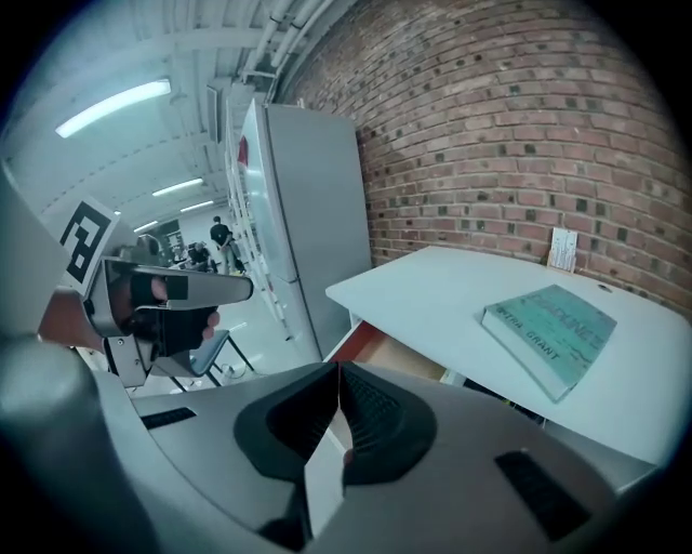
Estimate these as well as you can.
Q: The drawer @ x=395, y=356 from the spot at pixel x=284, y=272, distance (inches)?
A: 22.5
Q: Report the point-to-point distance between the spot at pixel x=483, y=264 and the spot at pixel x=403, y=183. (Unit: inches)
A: 21.0
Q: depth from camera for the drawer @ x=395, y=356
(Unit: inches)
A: 17.8
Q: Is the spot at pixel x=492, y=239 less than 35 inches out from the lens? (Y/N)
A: Y
